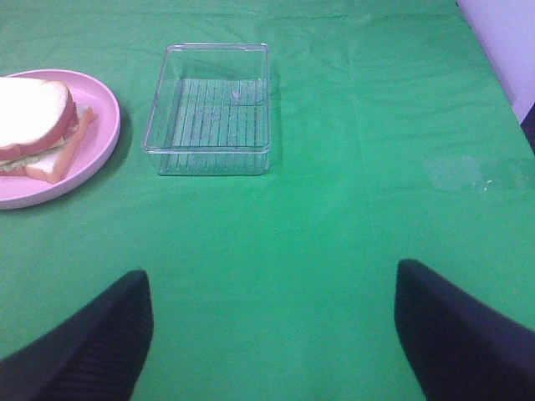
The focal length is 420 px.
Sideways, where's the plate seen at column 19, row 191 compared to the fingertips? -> left by 24.9 cm
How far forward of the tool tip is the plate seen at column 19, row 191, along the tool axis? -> 30.6 cm
